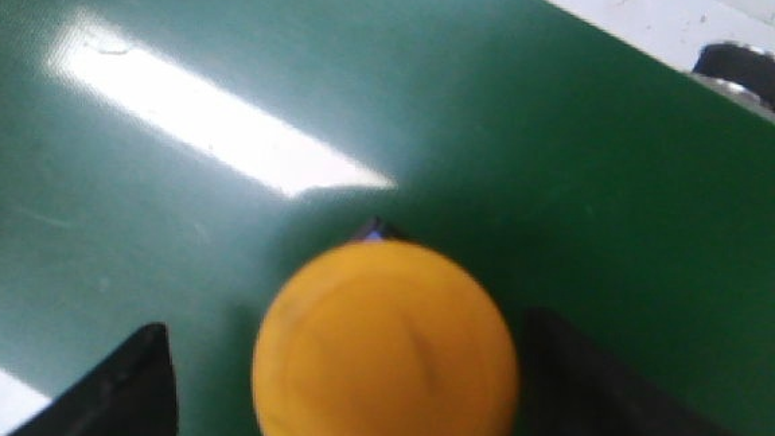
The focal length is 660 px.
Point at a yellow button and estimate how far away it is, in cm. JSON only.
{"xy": [385, 370], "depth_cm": 10.3}
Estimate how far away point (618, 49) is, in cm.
16.7
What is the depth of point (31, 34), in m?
0.17
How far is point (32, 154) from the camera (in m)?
0.17
